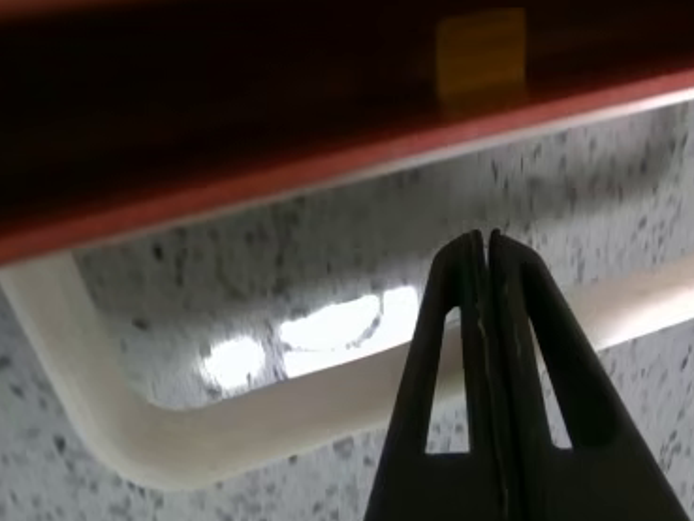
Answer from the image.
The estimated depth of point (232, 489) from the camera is 0.155 m.
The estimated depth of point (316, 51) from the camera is 0.121 m.
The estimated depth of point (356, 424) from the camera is 0.116 m.
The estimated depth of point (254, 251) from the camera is 0.140 m.
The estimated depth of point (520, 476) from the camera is 0.071 m.
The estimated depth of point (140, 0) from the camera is 0.115 m.
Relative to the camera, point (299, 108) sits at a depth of 0.123 m.
